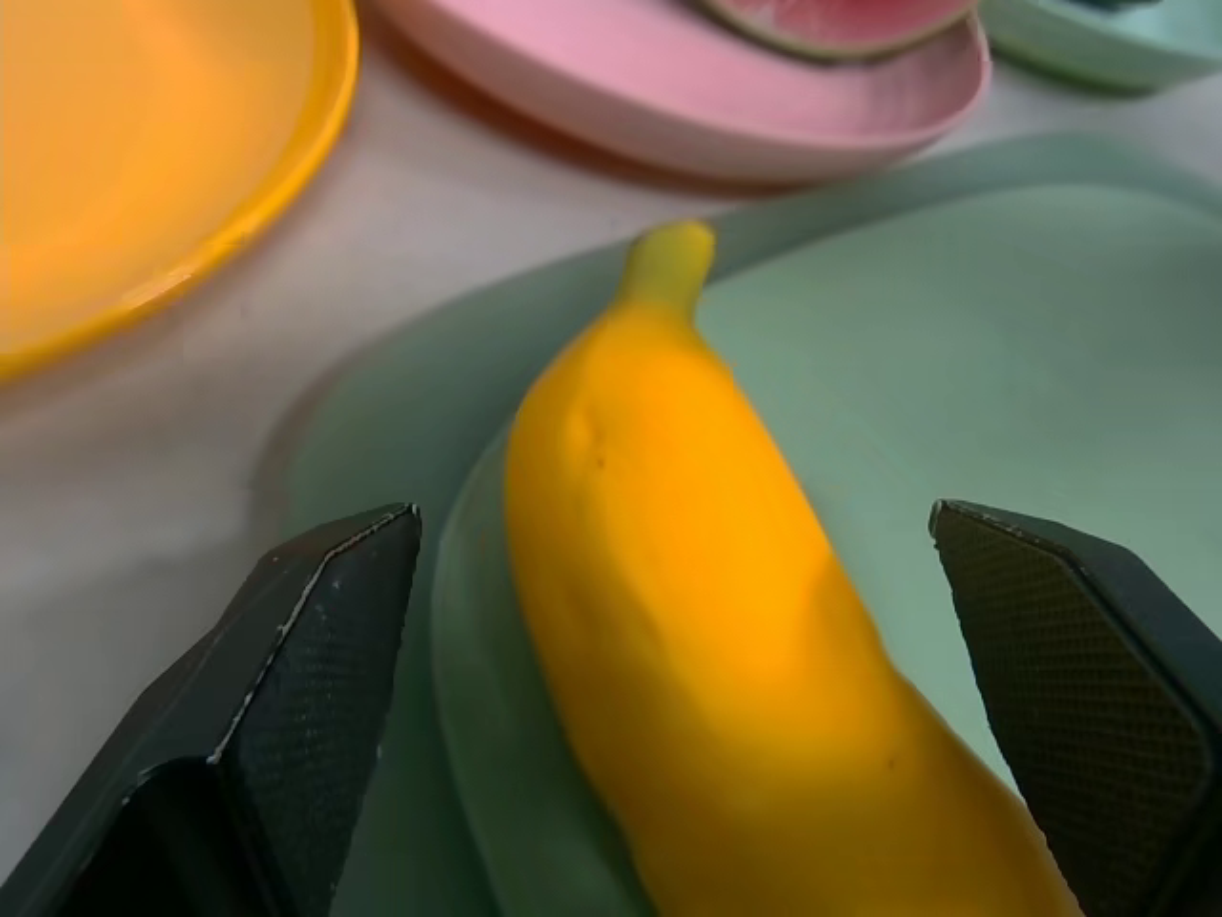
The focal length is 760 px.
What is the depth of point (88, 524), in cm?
10.9
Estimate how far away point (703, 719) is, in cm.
7.9
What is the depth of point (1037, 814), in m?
0.081
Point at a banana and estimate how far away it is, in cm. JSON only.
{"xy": [734, 629], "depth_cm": 8.2}
